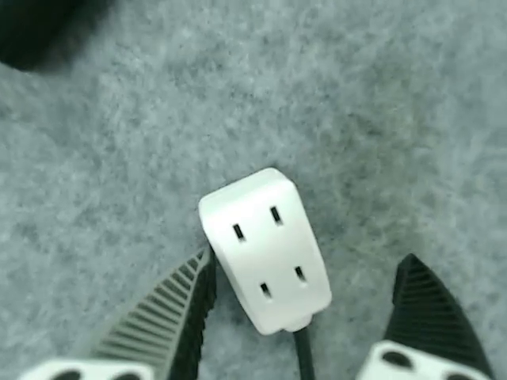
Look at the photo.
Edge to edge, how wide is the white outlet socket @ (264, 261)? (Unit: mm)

Approx. 28 mm.

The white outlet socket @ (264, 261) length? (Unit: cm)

Approx. 5.4 cm.

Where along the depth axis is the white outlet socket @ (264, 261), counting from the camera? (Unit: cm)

Approx. 10.5 cm.

